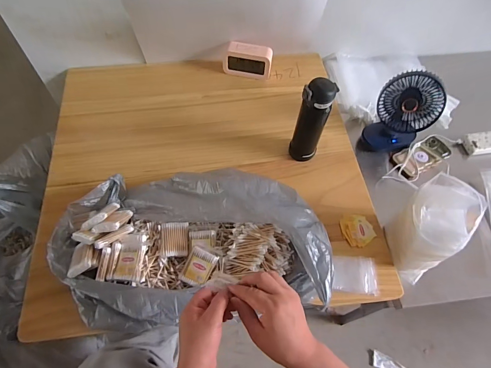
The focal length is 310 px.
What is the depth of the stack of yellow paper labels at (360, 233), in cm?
70.5
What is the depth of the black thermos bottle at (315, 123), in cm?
70.8
